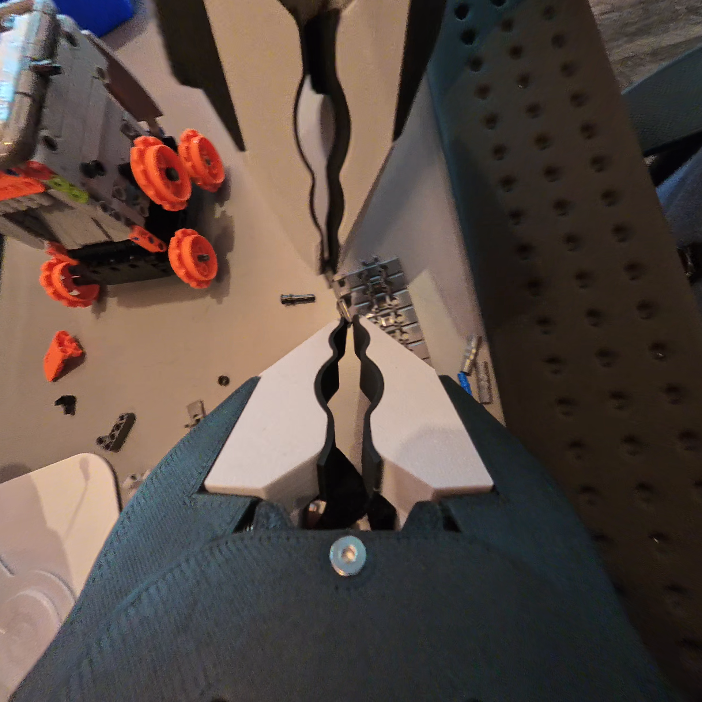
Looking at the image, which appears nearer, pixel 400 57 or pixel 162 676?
pixel 162 676

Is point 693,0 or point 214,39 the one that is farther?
point 693,0

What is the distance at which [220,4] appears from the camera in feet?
0.270

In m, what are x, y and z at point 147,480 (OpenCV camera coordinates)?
(-0.045, 0.028, 0.065)

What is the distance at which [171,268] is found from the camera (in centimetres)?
21.3

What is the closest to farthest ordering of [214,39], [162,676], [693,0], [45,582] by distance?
[162,676] < [214,39] < [45,582] < [693,0]

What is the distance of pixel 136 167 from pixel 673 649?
358 millimetres

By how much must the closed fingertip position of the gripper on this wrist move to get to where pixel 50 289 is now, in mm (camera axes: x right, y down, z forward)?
(-224, -30, 67)

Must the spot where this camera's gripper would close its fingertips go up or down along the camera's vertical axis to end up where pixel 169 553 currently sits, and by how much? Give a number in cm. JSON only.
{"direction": "down", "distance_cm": 5.2}

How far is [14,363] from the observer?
0.860 ft

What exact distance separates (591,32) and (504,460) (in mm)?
266

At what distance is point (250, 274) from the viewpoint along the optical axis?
0.226 metres

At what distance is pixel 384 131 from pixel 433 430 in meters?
0.113

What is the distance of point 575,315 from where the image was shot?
6.19 inches

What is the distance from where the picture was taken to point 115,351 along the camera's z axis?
242mm

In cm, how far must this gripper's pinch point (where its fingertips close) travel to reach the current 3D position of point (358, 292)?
5.9

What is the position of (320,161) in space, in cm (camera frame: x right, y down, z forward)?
(-2.3, -14.6, 22.7)

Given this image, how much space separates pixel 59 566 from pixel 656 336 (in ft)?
1.356

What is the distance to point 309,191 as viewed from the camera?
0.120 m

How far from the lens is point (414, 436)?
0.246 ft

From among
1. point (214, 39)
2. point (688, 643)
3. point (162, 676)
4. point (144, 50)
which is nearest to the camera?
point (162, 676)

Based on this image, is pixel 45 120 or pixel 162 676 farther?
pixel 45 120

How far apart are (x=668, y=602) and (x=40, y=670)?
0.713 feet

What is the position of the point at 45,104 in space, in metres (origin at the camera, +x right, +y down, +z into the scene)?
(-0.142, -0.114, 0.137)

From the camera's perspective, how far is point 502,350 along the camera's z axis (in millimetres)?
170

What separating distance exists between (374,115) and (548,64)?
156 mm

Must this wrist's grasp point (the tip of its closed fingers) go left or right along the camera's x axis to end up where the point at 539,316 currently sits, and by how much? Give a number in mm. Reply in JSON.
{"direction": "right", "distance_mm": 103}
